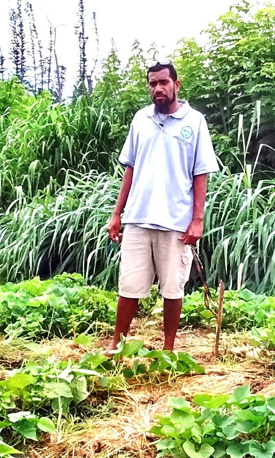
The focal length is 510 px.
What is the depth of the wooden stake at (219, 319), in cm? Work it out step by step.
Opposite edges: (222, 280), (216, 358)
Real size ≈ 36.0 cm
Size in pixels = √((222 - 216)² + (358 - 280)²) = 78 px
Depth = focal length × real size / size in pixels = 510 × 36.0 / 78 = 235.4 cm
